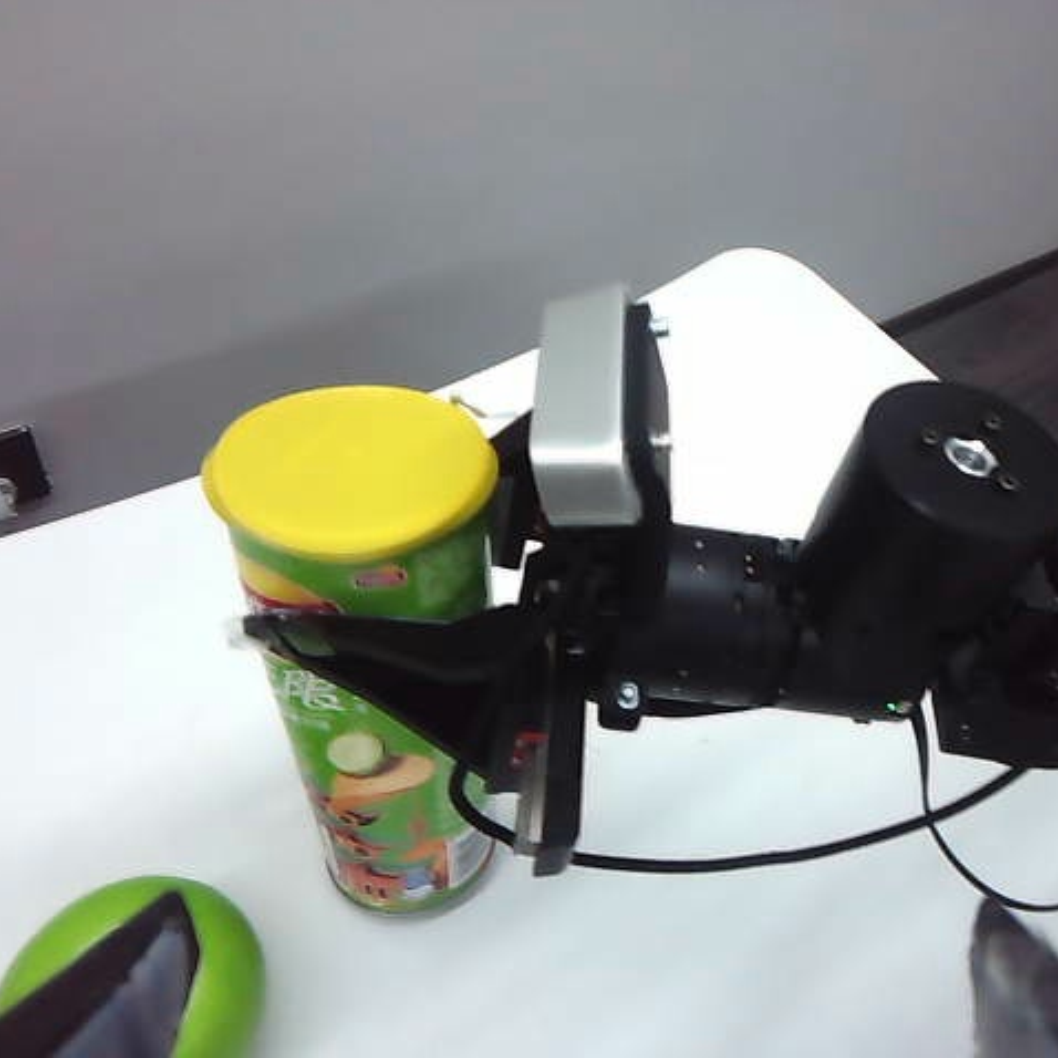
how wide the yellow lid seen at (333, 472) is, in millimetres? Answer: 74 millimetres
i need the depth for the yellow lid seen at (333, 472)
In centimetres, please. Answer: 26.7 centimetres
